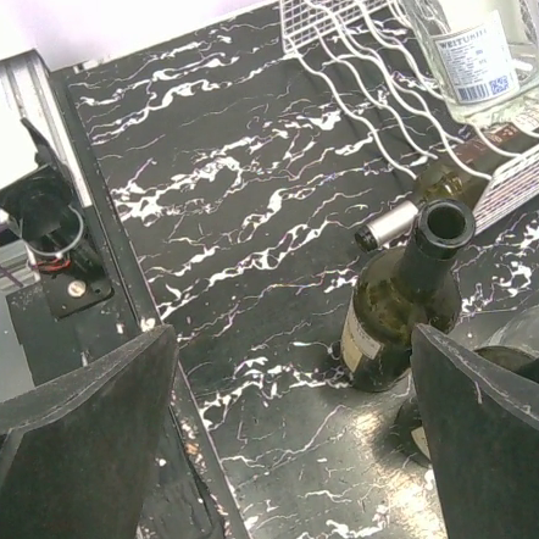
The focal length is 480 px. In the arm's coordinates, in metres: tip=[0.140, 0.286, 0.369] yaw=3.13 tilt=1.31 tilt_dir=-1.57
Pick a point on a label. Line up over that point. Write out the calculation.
Label: at (476, 57)
Where the gripper would land: (303, 448)
Gap right in the picture: about 0.135 m
Gap up in the picture: about 0.262 m
Picture right, in the arm's axes = (cos(yaw), sin(yaw)) = (cos(3.13), sin(3.13)) = (-1.000, 0.012)
Picture up, in the arm's axes = (-sin(yaw), cos(yaw)) = (-0.012, -1.000)
Move = gap right * picture right + gap up * picture up = 0.135 * (-1.000, 0.012) + 0.262 * (-0.012, -1.000) = (-0.138, -0.260) m
Goal = tip + move = (0.140, 0.286) + (-0.138, -0.260) = (0.002, 0.026) m
Distance to move = sqrt((-0.138)^2 + (-0.260)^2) = 0.294 m
Lined up already (within 0.02 m)? 0.294 >= 0.02, so no
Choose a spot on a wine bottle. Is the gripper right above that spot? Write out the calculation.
Wine bottle: at (444, 179)
Where the gripper would land: (303, 448)
Gap right in the picture: about 0.151 m
Gap up in the picture: about 0.264 m
Picture right, in the arm's axes = (cos(yaw), sin(yaw)) = (cos(3.13), sin(3.13)) = (-1.000, 0.012)
Picture up, in the arm's axes = (-sin(yaw), cos(yaw)) = (-0.012, -1.000)
Move = gap right * picture right + gap up * picture up = 0.151 * (-1.000, 0.012) + 0.264 * (-0.012, -1.000) = (-0.154, -0.262) m
Goal = tip + move = (0.140, 0.286) + (-0.154, -0.262) = (-0.014, 0.024) m
Distance to move = sqrt((-0.154)^2 + (-0.262)^2) = 0.304 m
Lined up (within 0.02 m)? 0.304 >= 0.02, so no
